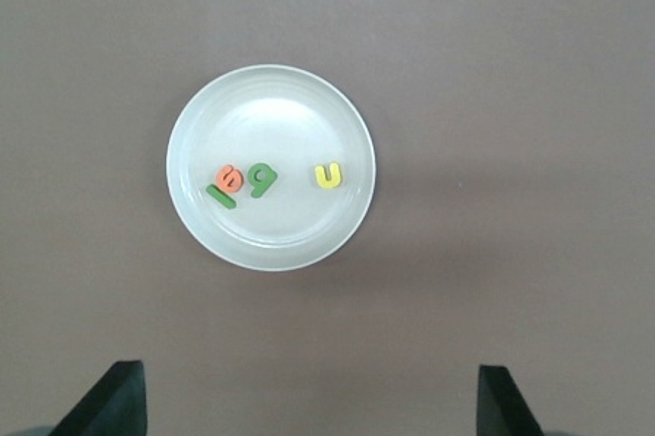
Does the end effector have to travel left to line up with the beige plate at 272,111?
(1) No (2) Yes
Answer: 2
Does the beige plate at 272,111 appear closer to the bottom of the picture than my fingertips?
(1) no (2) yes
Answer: 1
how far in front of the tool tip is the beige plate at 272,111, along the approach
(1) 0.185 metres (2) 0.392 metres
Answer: 2
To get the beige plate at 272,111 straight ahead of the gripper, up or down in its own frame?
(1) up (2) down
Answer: 1
